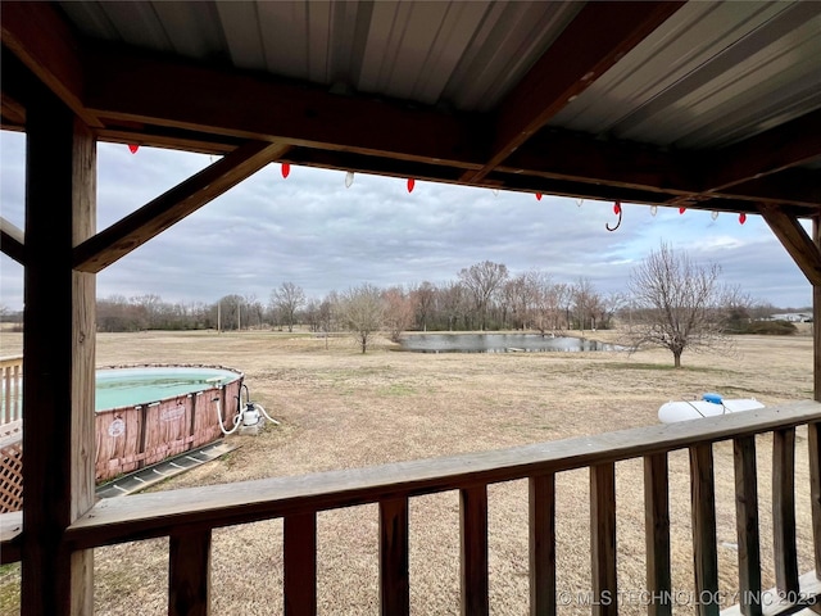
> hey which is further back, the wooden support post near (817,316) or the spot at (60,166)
wooden support post near (817,316)
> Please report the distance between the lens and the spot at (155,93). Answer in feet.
4.9
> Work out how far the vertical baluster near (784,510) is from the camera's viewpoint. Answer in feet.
6.8
